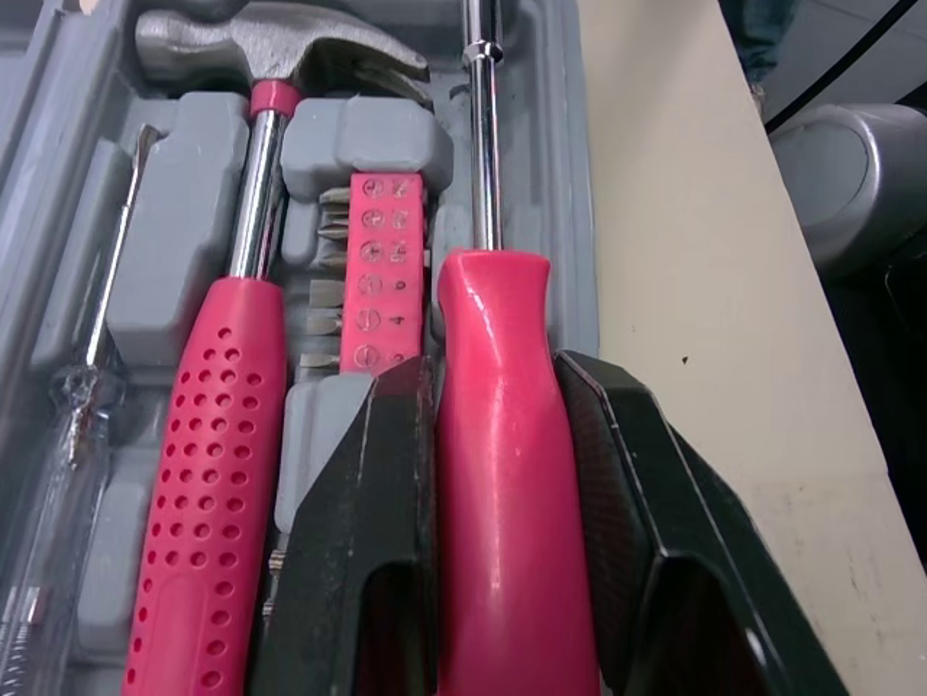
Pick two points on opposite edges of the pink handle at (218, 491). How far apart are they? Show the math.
True size ≈ 1.9 cm
Opposite edges: (157, 482), (270, 499)
Size in the image = sqrt((270 - 157)^2 + (499 - 482)^2) = 114 px
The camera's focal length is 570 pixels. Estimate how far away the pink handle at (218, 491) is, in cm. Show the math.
Depth = focal length * true size / size in the image = 570 * 1.9 / 114 = 9.5 cm
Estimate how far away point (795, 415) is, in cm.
12.5
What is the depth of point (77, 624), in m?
0.10
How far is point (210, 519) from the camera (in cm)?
9.3
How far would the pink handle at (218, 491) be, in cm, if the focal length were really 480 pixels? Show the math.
Depth = focal length * true size / size in the image = 480 * 1.9 / 114 = 8.0 cm
